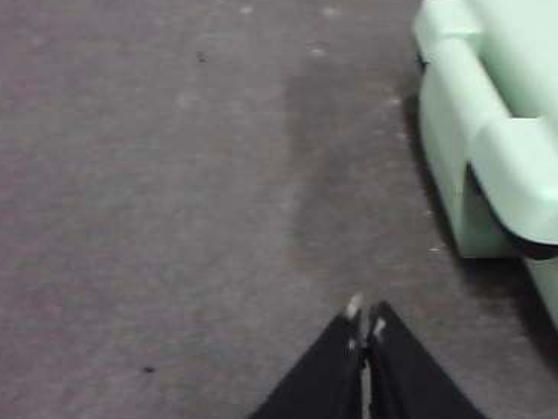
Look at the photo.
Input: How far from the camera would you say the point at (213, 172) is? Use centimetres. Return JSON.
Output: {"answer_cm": 35.2}
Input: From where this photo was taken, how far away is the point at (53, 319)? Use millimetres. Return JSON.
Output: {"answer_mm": 277}
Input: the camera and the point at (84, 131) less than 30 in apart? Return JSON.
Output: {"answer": true}
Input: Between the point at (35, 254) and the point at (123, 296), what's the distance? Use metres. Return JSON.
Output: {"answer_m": 0.046}
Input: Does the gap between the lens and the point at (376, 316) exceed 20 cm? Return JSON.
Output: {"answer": false}
